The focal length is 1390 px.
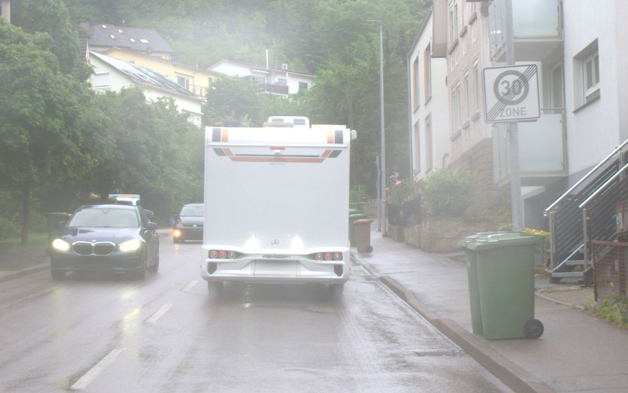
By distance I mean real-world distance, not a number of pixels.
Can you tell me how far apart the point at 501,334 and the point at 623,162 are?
11.1 metres

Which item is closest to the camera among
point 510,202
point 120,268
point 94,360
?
point 94,360

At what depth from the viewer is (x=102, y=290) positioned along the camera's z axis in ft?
75.4

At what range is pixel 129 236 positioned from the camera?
26727 millimetres

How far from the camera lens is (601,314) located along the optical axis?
16.4 m

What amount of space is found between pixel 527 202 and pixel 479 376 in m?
25.0

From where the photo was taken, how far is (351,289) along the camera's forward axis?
21054mm

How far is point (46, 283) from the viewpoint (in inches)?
995

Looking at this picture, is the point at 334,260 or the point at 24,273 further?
the point at 24,273

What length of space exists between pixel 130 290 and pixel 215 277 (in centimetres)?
329

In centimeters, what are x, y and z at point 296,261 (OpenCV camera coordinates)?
(-26, 94, 2033)

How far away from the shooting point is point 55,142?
3159 cm

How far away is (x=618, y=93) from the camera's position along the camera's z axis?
2465 cm

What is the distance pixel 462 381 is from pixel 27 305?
31.9 feet

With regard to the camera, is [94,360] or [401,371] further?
[94,360]

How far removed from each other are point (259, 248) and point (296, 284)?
759 millimetres

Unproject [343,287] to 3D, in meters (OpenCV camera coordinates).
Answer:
(0.43, 1.33, 20.46)

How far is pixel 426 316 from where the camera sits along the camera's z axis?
18.9 meters

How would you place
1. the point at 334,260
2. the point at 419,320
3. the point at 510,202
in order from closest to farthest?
1. the point at 419,320
2. the point at 334,260
3. the point at 510,202

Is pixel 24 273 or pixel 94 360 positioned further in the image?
pixel 24 273

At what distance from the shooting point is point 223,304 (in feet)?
66.8

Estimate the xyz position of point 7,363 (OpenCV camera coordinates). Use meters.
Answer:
(-2.87, 1.56, 12.95)

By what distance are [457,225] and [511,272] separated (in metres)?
22.7
